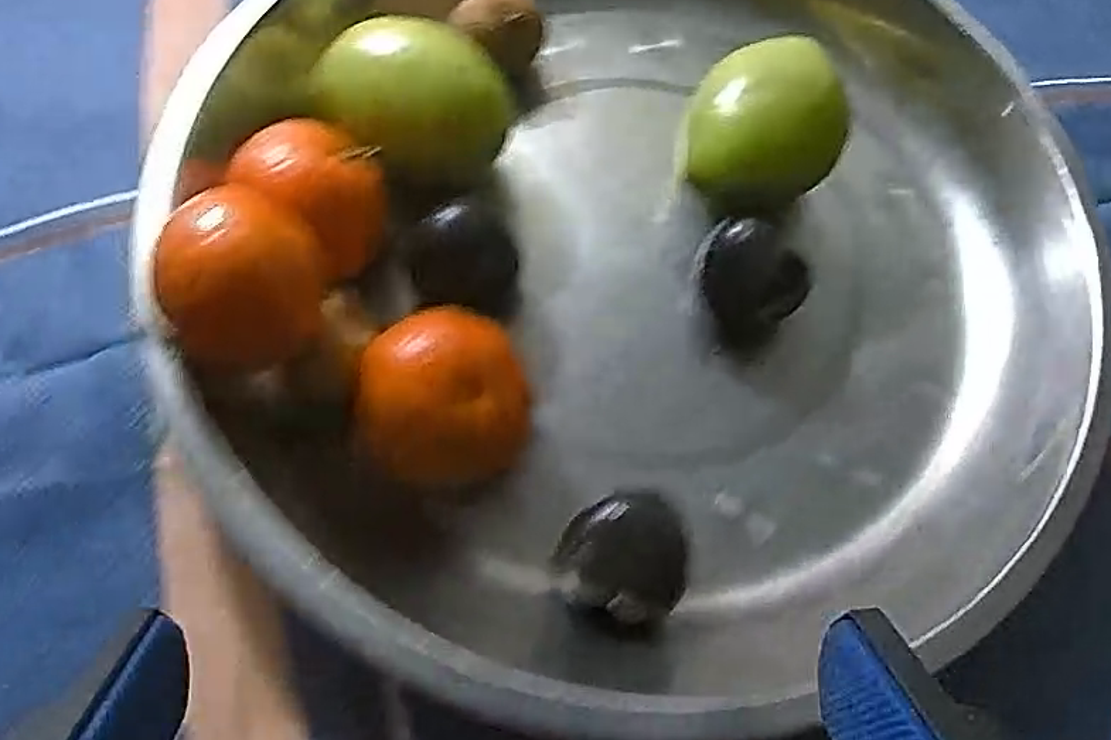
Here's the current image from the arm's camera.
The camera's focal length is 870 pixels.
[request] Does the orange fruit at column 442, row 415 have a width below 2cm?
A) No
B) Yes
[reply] A)
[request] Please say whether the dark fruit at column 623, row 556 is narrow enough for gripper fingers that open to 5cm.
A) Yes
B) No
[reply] A)
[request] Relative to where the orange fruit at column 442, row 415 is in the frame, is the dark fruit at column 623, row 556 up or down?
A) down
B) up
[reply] A)
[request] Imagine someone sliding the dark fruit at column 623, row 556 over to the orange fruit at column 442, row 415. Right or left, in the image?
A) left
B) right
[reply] A)
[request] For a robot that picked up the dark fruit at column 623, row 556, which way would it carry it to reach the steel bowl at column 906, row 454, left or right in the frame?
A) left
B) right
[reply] B)
